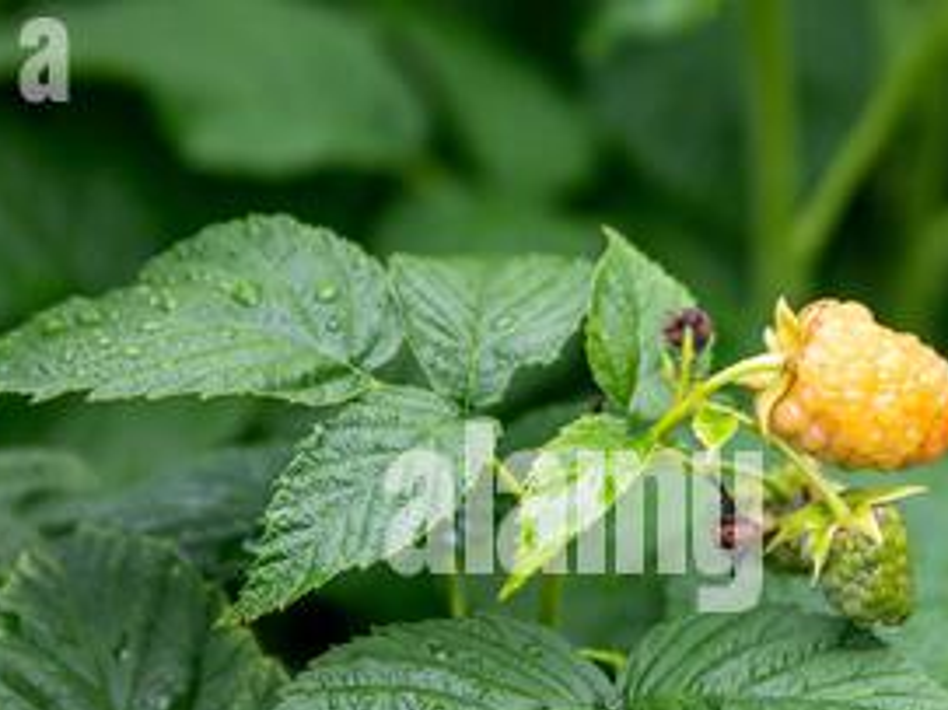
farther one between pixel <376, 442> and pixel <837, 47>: Pixel <837, 47>.
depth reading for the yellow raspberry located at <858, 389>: 31.3 centimetres.
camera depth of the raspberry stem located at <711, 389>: 32.0 centimetres.
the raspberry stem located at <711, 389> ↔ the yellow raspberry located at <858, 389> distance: 1.6 centimetres.
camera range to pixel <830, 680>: 32.3 centimetres.
